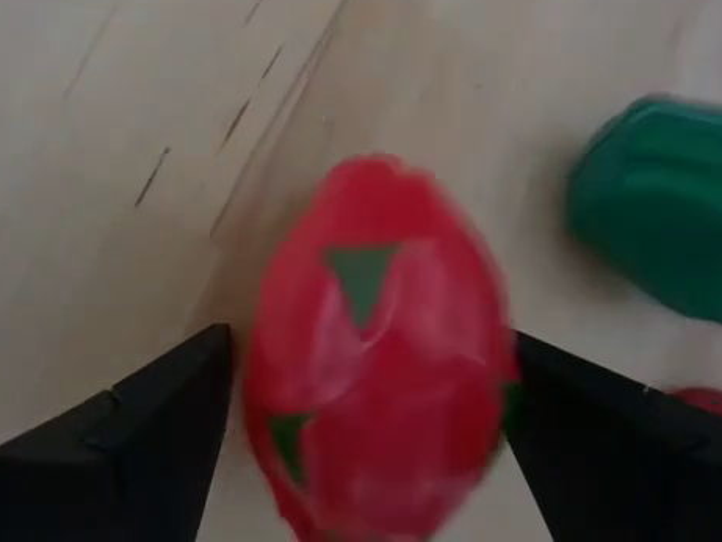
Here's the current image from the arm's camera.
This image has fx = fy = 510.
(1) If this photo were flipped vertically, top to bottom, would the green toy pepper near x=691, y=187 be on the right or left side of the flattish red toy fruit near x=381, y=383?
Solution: right
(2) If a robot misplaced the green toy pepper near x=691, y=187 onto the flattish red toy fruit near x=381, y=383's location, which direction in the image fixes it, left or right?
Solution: right
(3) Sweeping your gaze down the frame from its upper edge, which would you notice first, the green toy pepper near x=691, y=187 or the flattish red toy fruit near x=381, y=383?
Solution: the green toy pepper
